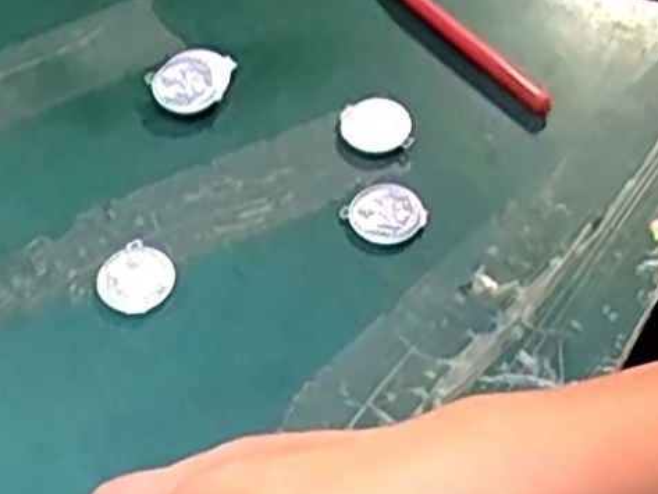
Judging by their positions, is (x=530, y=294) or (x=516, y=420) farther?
(x=530, y=294)

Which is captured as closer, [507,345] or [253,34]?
[507,345]

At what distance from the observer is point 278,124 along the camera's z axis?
441 mm

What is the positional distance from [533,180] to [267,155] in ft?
0.366

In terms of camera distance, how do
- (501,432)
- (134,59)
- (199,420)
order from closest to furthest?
(501,432) → (199,420) → (134,59)

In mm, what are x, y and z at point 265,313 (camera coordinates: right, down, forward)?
(-25, 26, 388)

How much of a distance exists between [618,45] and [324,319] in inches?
7.51

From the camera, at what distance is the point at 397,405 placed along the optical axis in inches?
14.17

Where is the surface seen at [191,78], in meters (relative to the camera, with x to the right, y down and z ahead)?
(-0.060, -0.073, 0.444)

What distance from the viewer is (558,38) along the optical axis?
1.516ft

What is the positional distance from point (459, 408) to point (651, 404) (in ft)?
0.202

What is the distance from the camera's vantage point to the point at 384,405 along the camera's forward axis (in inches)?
14.23

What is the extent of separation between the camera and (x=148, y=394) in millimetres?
366

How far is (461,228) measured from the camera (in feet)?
1.340

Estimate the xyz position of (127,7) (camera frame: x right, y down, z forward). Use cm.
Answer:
(-9.5, -11.2, 48.4)

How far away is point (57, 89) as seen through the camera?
0.453 metres

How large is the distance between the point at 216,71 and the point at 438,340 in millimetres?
160

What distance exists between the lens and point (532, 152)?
1.402 ft

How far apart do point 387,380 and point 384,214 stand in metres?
0.074

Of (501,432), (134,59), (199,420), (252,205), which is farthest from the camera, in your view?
(134,59)

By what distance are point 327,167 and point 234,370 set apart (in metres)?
0.101

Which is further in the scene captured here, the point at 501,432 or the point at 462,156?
the point at 462,156

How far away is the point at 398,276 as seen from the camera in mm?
394
